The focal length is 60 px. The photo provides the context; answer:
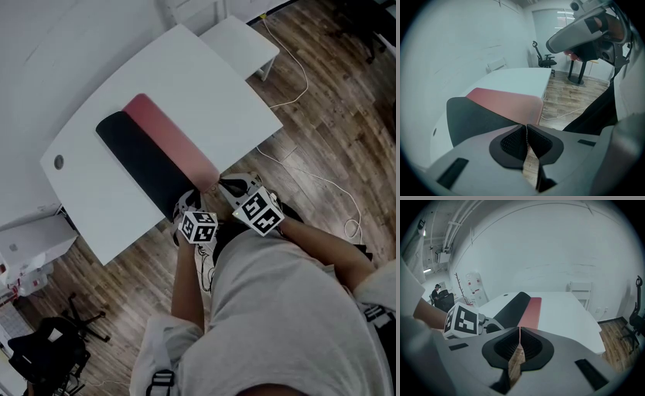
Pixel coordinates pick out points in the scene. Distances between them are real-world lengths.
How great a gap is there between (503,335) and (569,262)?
89.8cm

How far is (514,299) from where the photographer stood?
54.9 centimetres

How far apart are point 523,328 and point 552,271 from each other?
2.551 ft

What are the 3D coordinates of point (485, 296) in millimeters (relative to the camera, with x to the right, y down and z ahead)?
(-854, -72, 1258)

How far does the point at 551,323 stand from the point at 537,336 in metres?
0.222

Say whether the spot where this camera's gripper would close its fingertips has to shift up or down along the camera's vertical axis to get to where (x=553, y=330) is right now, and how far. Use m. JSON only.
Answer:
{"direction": "down", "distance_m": 0.079}

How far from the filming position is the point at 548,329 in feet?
0.730

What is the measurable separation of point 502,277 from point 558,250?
902mm

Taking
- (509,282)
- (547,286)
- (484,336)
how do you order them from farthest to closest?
1. (509,282)
2. (547,286)
3. (484,336)

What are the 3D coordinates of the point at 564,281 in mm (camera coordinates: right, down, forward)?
(552, -230, 626)

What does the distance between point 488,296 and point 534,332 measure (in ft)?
4.686

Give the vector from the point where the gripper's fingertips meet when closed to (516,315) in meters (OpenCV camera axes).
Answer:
(-0.022, 0.046, 0.240)

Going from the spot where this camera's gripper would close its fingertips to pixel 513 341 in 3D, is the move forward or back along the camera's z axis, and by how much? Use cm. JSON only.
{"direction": "back", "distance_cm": 2.5}

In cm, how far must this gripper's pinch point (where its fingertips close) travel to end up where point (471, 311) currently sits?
11.8

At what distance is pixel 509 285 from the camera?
935mm

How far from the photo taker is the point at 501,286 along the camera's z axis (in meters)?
1.002

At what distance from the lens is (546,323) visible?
254 mm

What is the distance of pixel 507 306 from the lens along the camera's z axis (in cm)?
46.5

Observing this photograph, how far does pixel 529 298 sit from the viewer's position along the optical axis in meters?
0.537

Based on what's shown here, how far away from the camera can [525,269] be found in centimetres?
75.0

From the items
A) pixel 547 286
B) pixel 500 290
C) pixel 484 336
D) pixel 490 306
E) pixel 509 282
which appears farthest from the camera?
pixel 500 290

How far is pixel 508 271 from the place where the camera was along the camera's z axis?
841 millimetres

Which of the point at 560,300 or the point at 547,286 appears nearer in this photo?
the point at 560,300

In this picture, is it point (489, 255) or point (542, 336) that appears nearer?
point (542, 336)

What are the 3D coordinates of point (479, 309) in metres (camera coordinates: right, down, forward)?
(-0.420, 0.100, 0.498)

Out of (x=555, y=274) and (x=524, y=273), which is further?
(x=524, y=273)

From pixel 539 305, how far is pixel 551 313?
0.387 ft
